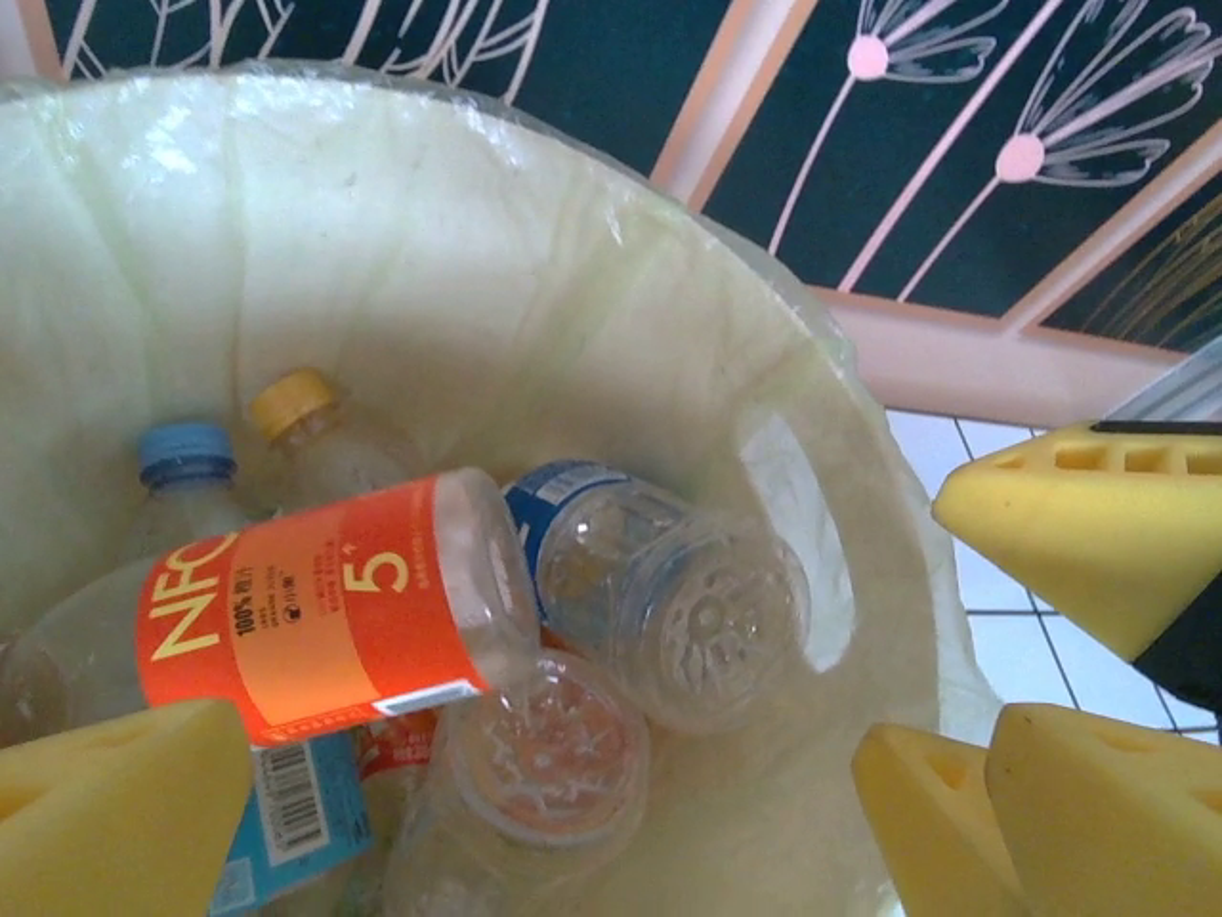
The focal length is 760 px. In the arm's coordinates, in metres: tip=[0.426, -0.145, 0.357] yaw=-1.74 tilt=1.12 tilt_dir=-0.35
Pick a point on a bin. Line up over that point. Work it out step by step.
Bin: at (575, 251)
Going straight down, the gripper lands at: (427, 877)
Error right in the image ~ 0.013 m
Error up in the image ~ 0.187 m
Image right, in the arm's axes = (cos(yaw), sin(yaw)) = (cos(-1.74), sin(-1.74)) = (-0.168, -0.986)
Image up, in the arm's axes = (-sin(yaw), cos(yaw)) = (0.986, -0.168)
Move = error right * image right + error up * image up = 0.013 * (-0.168, -0.986) + 0.187 * (0.986, -0.168) = (0.182, -0.044) m
Target = tip + move = (0.426, -0.145) + (0.182, -0.044) = (0.608, -0.189) m
Length of the move = sqrt(0.182**2 + (-0.044)**2) = 0.187 m
Lined up to begin with (within 0.02 m)? 0.187 >= 0.02, so no
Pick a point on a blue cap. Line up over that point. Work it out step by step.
Blue cap: at (184, 453)
Going straight down, the gripper lands at: (427, 877)
Error right in the image ~ -0.102 m
Error up in the image ~ 0.135 m
Image right, in the arm's axes = (cos(yaw), sin(yaw)) = (cos(-1.74), sin(-1.74)) = (-0.168, -0.986)
Image up, in the arm's axes = (-sin(yaw), cos(yaw)) = (0.986, -0.168)
Move = error right * image right + error up * image up = -0.102 * (-0.168, -0.986) + 0.135 * (0.986, -0.168) = (0.150, 0.078) m
Target = tip + move = (0.426, -0.145) + (0.150, 0.078) = (0.576, -0.067) m
Length of the move = sqrt(0.150**2 + 0.078**2) = 0.169 m
Lined up to begin with (within 0.02 m)? 0.169 >= 0.02, so no
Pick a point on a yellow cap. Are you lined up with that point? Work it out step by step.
Yellow cap: at (296, 402)
Going straight down, the gripper lands at: (427, 877)
Error right in the image ~ -0.071 m
Error up in the image ~ 0.164 m
Image right, in the arm's axes = (cos(yaw), sin(yaw)) = (cos(-1.74), sin(-1.74)) = (-0.168, -0.986)
Image up, in the arm's axes = (-sin(yaw), cos(yaw)) = (0.986, -0.168)
Move = error right * image right + error up * image up = -0.071 * (-0.168, -0.986) + 0.164 * (0.986, -0.168) = (0.174, 0.042) m
Target = tip + move = (0.426, -0.145) + (0.174, 0.042) = (0.600, -0.103) m
Length of the move = sqrt(0.174**2 + 0.042**2) = 0.179 m
Lined up (within 0.02 m)? 0.179 >= 0.02, so no
